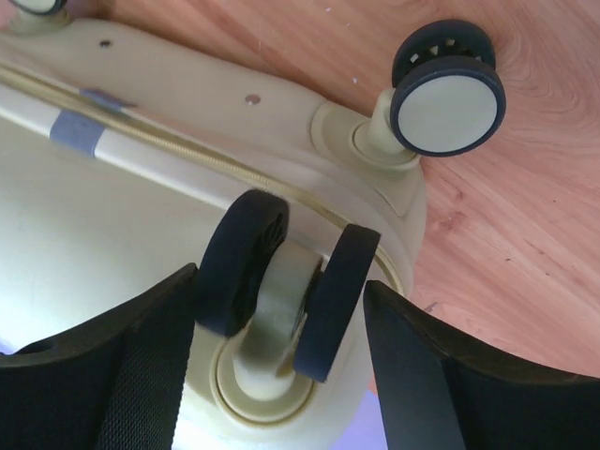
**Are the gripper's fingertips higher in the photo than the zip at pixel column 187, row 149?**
no

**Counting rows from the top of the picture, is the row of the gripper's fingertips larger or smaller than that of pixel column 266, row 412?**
smaller

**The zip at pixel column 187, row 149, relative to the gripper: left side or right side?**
left

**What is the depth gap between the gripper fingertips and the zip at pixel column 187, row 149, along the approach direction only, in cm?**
about 8.5 centimetres

